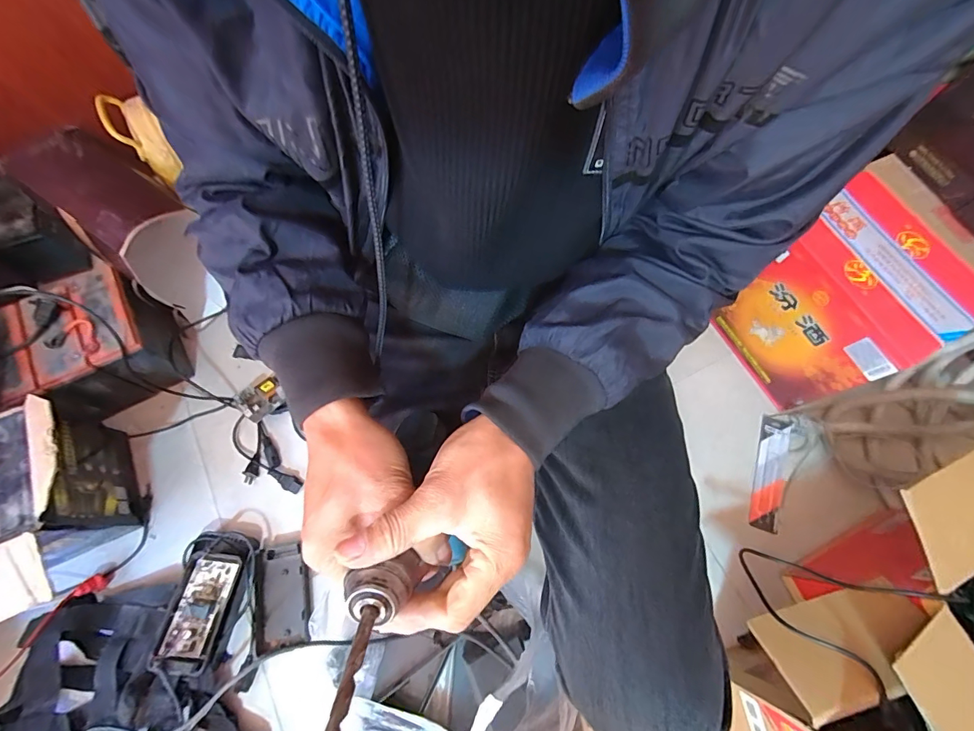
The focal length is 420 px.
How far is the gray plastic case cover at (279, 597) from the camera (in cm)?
72.2
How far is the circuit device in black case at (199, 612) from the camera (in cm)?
68.5
